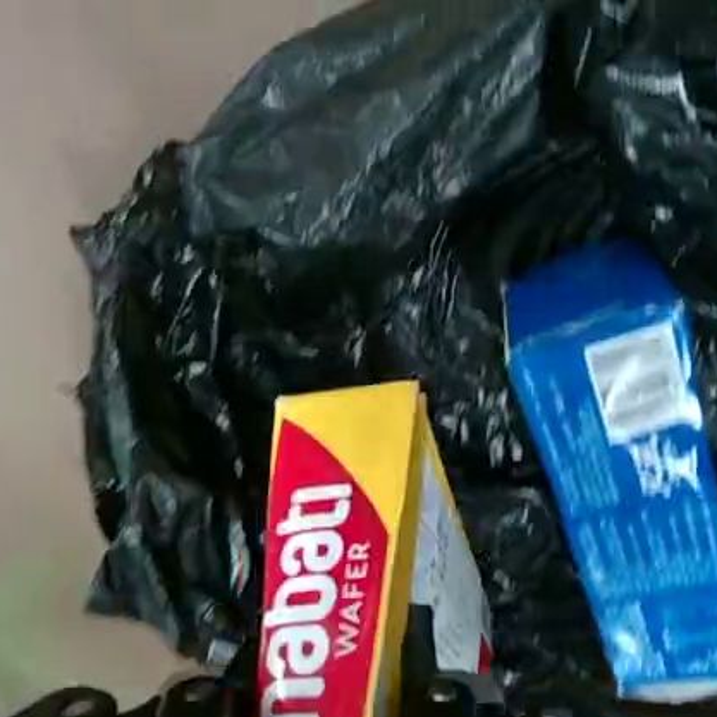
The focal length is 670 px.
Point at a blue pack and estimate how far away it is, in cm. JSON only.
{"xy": [604, 377], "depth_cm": 20.2}
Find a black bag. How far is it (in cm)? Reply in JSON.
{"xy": [416, 150], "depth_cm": 18.8}
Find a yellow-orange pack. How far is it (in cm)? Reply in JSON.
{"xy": [367, 542], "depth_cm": 11.7}
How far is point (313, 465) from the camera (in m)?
0.122
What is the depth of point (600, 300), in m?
0.205
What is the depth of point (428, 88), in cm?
18.0
